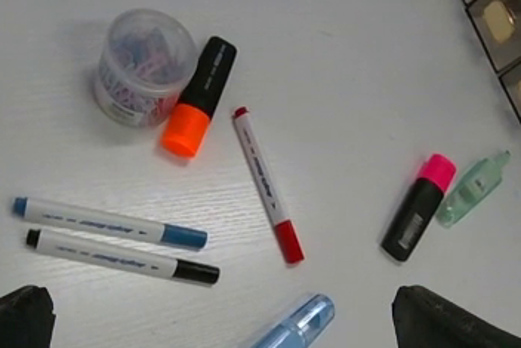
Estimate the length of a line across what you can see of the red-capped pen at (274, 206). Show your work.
Actual size ≈ 12.0 cm
Edges: (237, 110), (296, 262)
Apparent size = √((296 - 237)² + (262 - 110)²) = 163 px
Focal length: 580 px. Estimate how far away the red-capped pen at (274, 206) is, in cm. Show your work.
Distance = focal length · actual size / apparent size = 580 · 12.0 / 163 = 42.7 cm
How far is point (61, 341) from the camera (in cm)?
33.7
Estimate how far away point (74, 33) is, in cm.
40.2
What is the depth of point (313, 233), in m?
0.431
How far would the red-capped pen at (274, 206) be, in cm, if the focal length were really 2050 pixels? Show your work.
Distance = focal length · actual size / apparent size = 2050 · 12.0 / 163 = 150.9 cm
